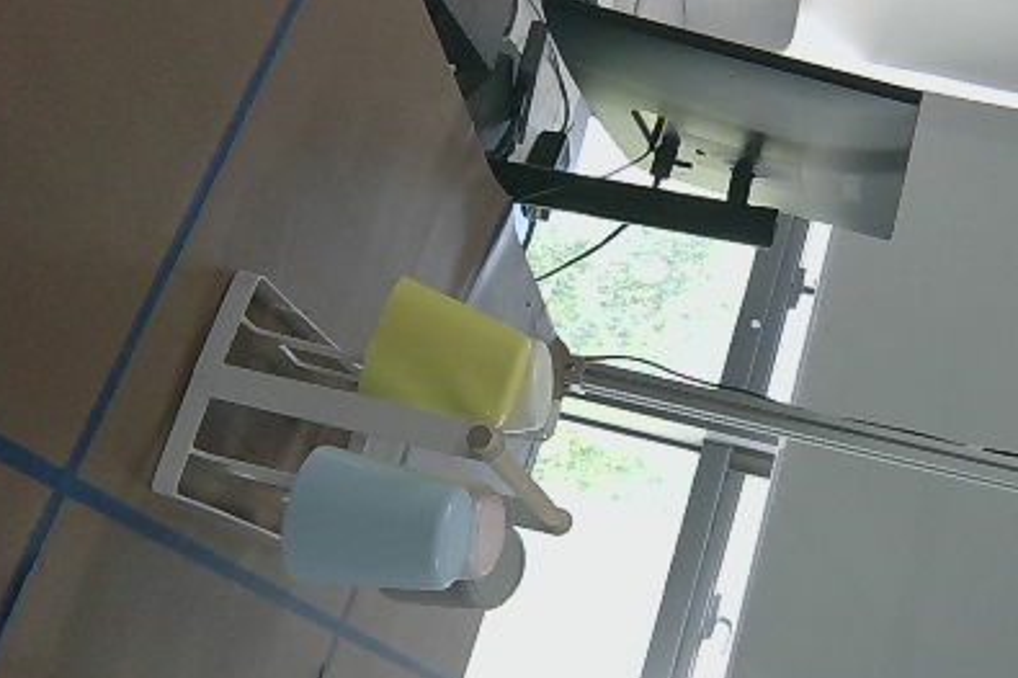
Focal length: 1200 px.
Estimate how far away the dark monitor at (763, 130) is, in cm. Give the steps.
Physical span: about 31.4 cm
Edge pixels: (576, 80), (905, 169)
Span in the image = sqrt((905 - 576)^2 + (169 - 80)^2) = 341 px
Depth = focal length * physical span / span in the image = 1200 * 31.4 / 341 = 110.5 cm
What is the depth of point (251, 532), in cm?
76.6
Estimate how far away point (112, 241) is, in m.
0.566
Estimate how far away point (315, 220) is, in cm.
75.4
